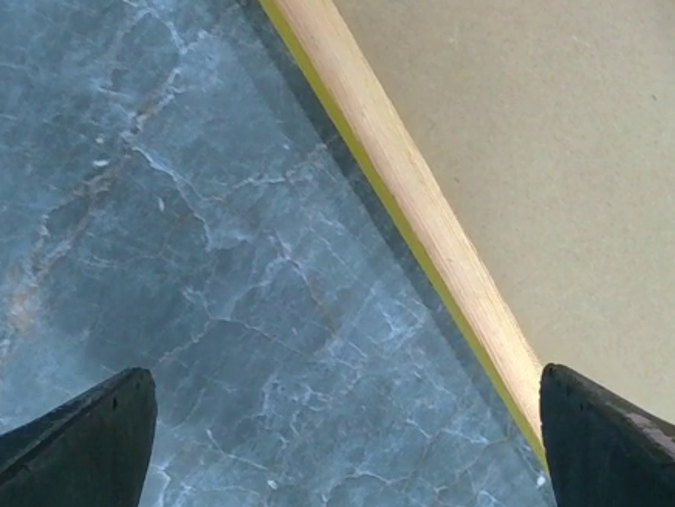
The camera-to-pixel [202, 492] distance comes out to 0.233 m.
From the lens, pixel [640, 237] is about 0.238 m away.
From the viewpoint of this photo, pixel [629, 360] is 0.245 m away.
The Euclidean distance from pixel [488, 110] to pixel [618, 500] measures 0.146 m.
